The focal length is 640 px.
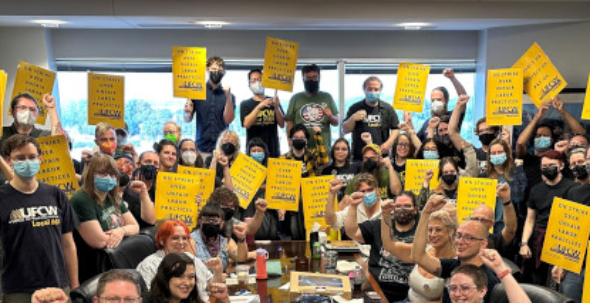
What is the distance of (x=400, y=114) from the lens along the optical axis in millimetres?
10330

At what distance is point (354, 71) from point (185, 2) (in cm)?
311

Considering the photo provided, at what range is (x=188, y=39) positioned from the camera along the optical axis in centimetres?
954

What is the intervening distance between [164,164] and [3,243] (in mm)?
1979

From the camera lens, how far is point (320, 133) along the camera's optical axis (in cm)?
729

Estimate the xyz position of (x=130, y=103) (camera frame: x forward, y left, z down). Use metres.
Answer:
(9.87, 2.47, -0.72)

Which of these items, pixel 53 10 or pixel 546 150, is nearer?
pixel 546 150

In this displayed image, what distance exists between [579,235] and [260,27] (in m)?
6.03

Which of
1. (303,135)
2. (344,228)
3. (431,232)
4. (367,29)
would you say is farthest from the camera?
(367,29)

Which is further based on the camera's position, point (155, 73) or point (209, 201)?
point (155, 73)

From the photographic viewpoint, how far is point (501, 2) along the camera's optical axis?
7.56 metres

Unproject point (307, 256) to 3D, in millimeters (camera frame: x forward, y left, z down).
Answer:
(5160, -108, 858)

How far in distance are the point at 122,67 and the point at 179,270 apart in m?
7.03

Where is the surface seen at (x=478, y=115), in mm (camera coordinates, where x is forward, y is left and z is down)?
(9549, -2798, -542)

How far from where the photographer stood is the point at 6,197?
4148 millimetres

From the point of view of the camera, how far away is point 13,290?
13.8ft

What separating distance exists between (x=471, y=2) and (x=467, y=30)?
1923 millimetres

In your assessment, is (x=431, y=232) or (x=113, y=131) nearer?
(x=431, y=232)

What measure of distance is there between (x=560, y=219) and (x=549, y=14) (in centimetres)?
413

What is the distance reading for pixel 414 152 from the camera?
6.91 meters

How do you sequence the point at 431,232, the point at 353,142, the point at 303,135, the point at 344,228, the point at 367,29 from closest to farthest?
the point at 431,232 < the point at 344,228 < the point at 303,135 < the point at 353,142 < the point at 367,29

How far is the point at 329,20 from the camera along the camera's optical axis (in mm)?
7937

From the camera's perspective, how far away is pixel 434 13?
25.4 ft
